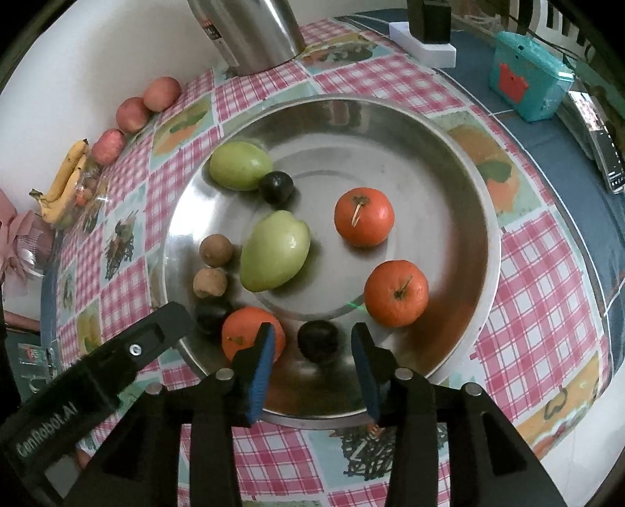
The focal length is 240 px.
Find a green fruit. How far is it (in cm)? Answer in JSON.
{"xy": [276, 249], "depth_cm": 13.5}
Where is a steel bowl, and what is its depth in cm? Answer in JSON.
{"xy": [335, 143], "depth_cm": 18.0}
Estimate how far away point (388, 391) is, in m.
0.07
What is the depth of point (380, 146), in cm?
16.5
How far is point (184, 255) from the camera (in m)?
0.18
